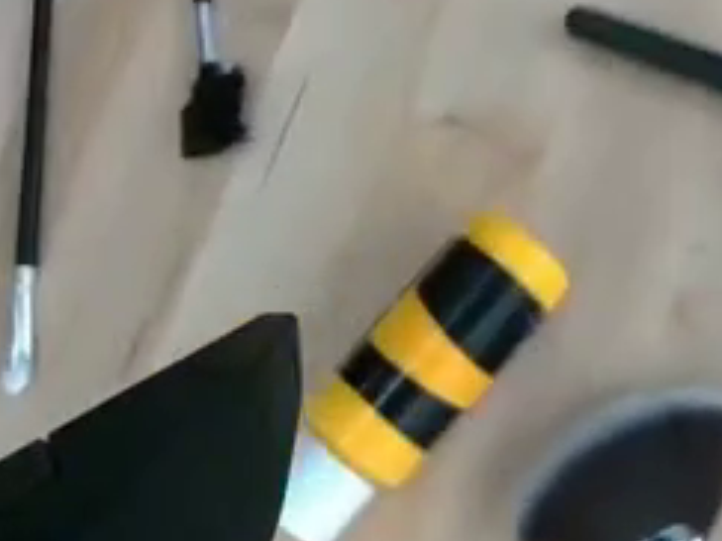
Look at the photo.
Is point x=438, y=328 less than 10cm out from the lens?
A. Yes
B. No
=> B
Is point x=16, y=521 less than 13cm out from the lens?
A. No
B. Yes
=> B
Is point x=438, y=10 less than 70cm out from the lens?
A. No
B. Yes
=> B
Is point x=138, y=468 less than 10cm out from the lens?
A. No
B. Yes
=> B
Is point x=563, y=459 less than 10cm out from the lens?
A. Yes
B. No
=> B
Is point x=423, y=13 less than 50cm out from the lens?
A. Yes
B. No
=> A
